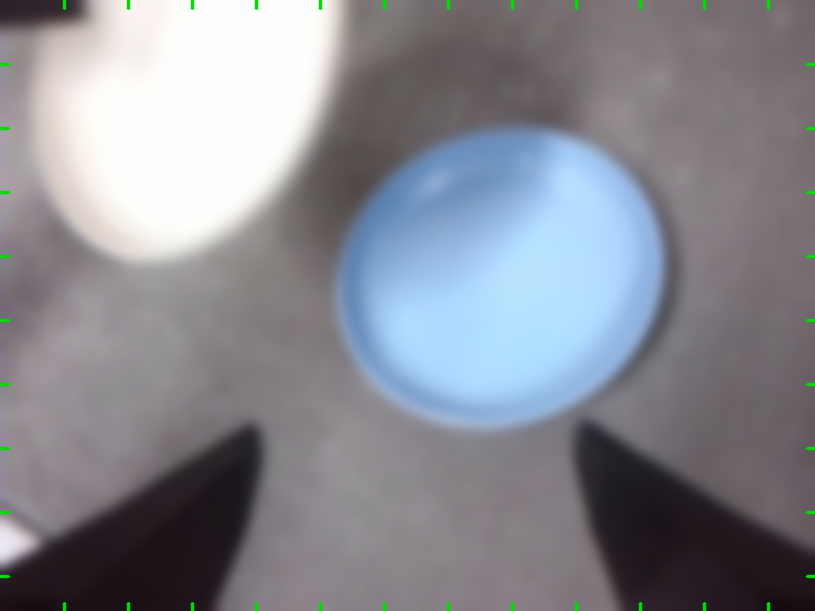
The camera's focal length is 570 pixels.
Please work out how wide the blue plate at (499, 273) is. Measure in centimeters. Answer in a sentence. In reality, the blue plate at (499, 273) is 19.8 centimeters wide.
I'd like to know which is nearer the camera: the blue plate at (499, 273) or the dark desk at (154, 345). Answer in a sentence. When the blue plate at (499, 273) and the dark desk at (154, 345) are compared by distance to the camera, the closer is the blue plate.
